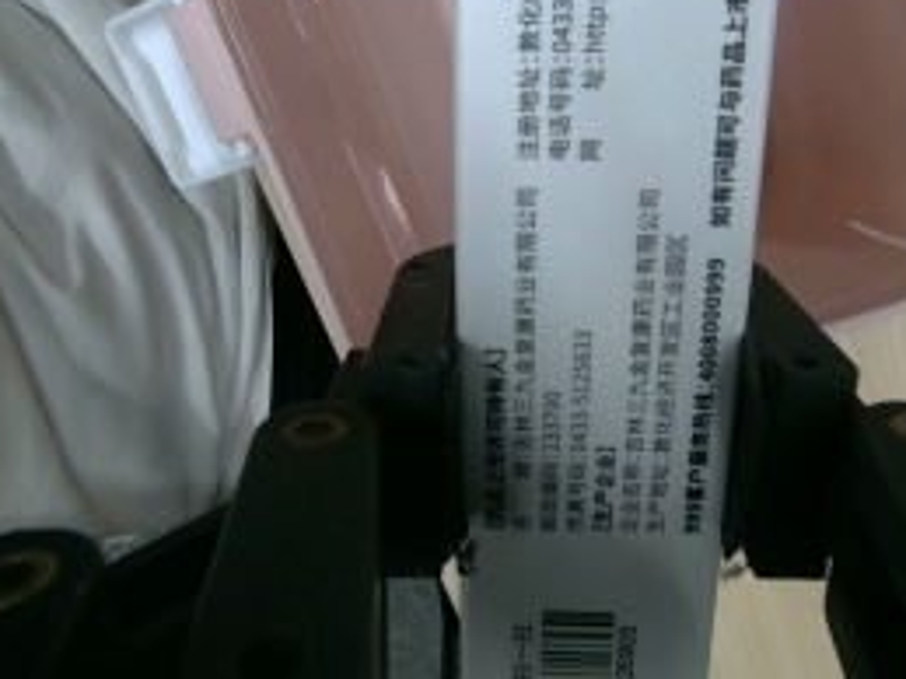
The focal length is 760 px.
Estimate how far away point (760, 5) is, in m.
0.072
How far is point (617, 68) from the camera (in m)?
0.074
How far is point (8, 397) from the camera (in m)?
0.278
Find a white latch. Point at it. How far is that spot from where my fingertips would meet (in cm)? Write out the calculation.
Where the fingertips would meet: at (569, 316), depth ~ 11.2 cm
White latch: at (197, 159), depth ~ 20.2 cm
Forward = object depth - fingertip depth = 20.2 - 11.2 = 9.0 cm
Right of the fingertips ~ -9.2 cm
Down from the fingertips ~ -3.5 cm
Distance = sqrt(forward**2 + right**2 + down**2) = sqrt(9.0**2 + (-9.2)**2 + (-3.5)**2) = 13.3 cm
